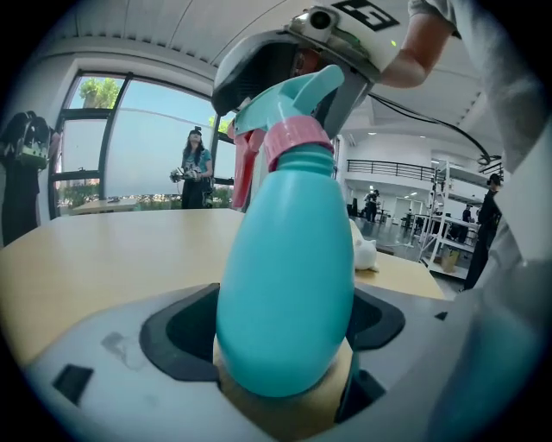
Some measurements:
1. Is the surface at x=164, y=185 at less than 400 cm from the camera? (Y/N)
Y.
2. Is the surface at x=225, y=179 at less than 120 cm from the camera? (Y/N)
N.
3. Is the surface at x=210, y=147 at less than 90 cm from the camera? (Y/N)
N.
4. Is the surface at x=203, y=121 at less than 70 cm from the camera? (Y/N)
N.
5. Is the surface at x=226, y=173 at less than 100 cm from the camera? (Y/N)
N.
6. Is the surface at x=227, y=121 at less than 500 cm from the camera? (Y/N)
Y.
